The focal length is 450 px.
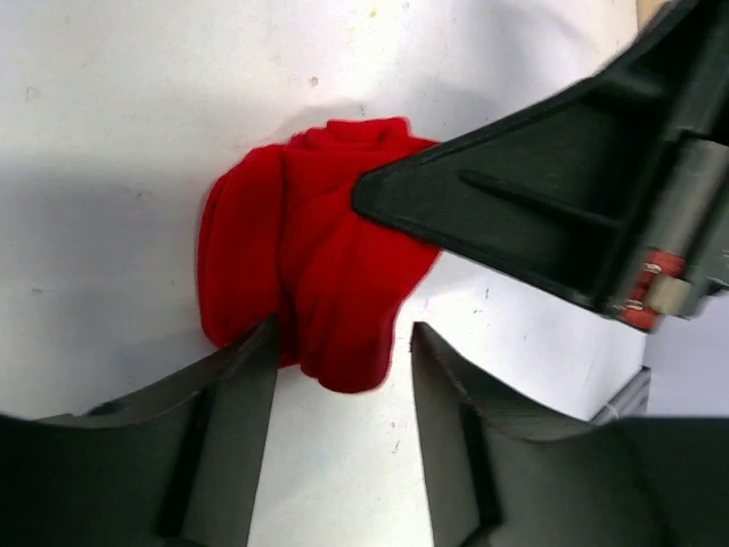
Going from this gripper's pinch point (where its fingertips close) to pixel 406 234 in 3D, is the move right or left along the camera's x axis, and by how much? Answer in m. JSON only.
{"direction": "right", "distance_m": 0.019}

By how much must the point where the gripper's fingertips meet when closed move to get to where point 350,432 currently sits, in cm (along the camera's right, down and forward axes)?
(0.0, 5.5, 5.8)

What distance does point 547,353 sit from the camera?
0.369 meters

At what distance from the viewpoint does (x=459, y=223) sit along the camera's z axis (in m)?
0.136

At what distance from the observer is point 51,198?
112 mm

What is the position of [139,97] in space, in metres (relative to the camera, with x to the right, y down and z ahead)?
(-0.062, -0.050, 0.123)

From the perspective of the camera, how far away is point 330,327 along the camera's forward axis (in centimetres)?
14.0

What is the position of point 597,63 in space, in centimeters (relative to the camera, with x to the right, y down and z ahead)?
(18.7, -17.0, 35.1)

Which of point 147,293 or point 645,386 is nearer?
point 147,293

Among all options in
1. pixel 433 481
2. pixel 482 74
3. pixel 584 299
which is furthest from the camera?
pixel 482 74

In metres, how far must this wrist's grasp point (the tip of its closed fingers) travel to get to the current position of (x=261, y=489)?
0.079

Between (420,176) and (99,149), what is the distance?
0.296 feet

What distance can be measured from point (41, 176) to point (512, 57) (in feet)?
0.807

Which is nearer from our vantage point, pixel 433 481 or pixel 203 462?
pixel 203 462

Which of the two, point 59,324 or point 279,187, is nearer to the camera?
point 59,324

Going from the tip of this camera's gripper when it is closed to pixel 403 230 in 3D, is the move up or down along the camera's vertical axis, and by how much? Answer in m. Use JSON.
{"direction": "up", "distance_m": 0.032}

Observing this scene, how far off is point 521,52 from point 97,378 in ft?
0.898

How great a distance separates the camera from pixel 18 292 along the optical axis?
110 millimetres

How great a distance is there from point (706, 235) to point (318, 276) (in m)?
0.102

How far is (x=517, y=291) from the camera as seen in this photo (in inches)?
12.24

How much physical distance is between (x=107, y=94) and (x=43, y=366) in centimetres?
7.4

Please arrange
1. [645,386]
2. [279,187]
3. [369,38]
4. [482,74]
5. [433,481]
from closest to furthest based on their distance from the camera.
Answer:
[433,481], [279,187], [369,38], [482,74], [645,386]

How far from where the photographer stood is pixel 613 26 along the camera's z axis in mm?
363

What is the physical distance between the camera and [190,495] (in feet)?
0.233

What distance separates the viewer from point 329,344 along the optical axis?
14.1 cm

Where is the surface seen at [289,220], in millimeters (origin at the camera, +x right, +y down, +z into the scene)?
(-23, -18, 141)

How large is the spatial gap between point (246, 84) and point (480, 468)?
13.4 centimetres
